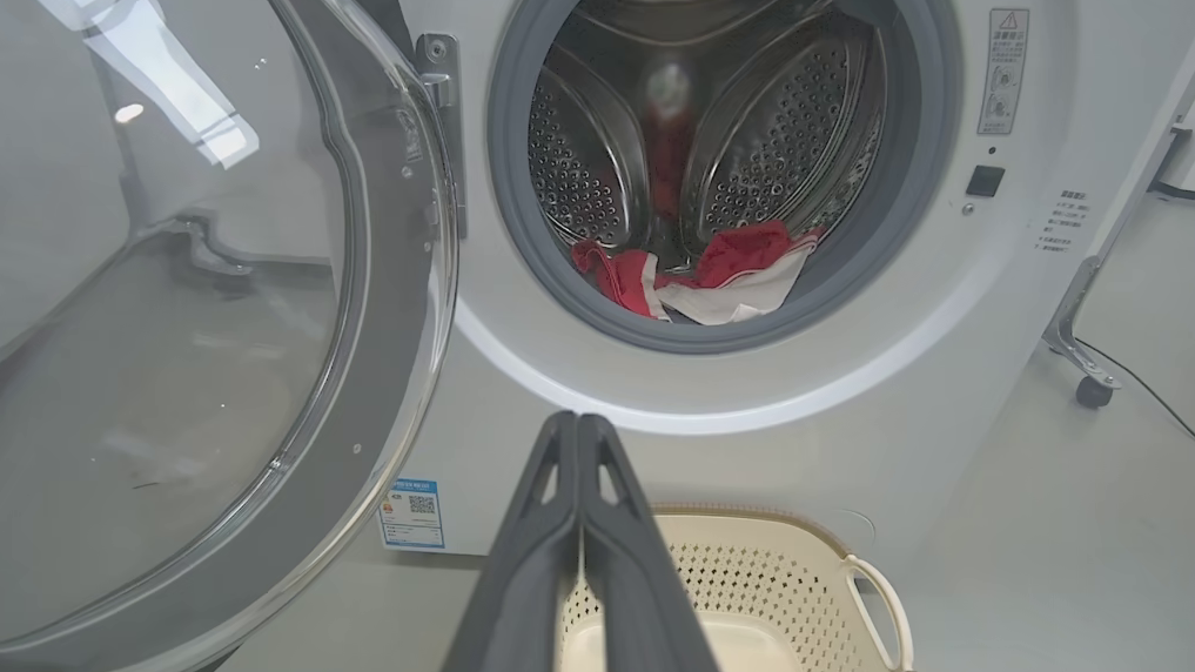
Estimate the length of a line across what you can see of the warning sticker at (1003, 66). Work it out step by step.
Physical size ~ 7.2 cm
Endpoints: (996, 134), (1010, 9)
Size in the image = sqrt((1010 - 996)**2 + (134 - 9)**2) = 126 px
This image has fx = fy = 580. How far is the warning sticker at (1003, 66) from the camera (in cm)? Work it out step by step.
Distance = focal length * physical size / size in the image = 580 * 7.2 / 126 = 33.1 cm
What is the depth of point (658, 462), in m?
0.50
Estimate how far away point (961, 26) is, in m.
0.34
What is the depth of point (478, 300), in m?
0.44
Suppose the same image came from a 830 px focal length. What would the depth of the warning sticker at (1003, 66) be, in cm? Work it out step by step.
Distance = focal length * physical size / size in the image = 830 * 7.2 / 126 = 47.4 cm
